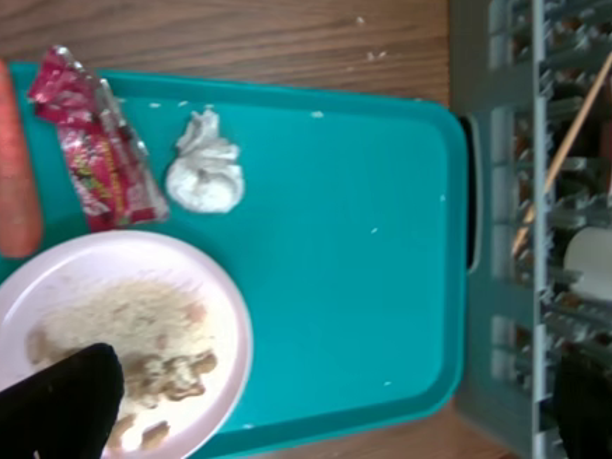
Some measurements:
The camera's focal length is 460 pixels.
Tell me how long the red wrapper is, end to end. Round it.
Answer: 12 cm
If you stretched a string from the red wrapper at (x=72, y=95) straight to the carrot at (x=16, y=212), how long would it be? Round it.
Answer: 8 cm
please estimate depth for the red wrapper
Round it.
Answer: 29 cm
